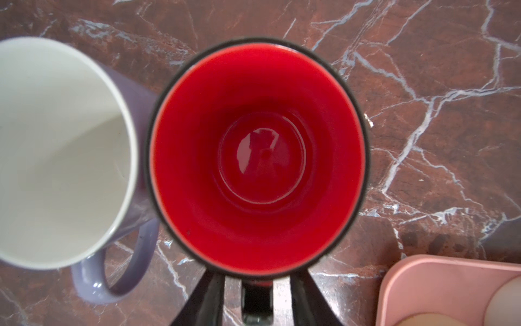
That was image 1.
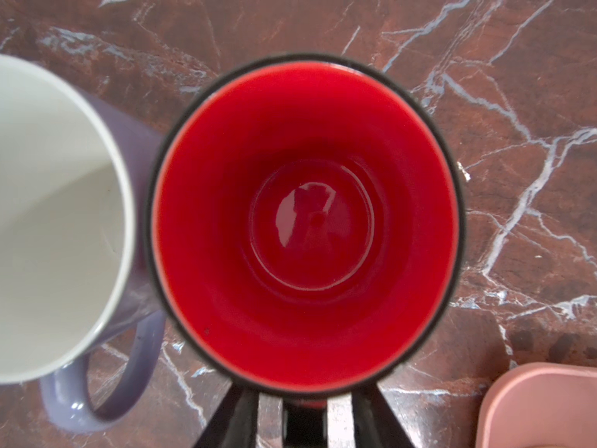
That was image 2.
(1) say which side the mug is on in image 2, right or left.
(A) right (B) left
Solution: (B) left
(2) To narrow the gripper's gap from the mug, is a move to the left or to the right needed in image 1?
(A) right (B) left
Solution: (B) left
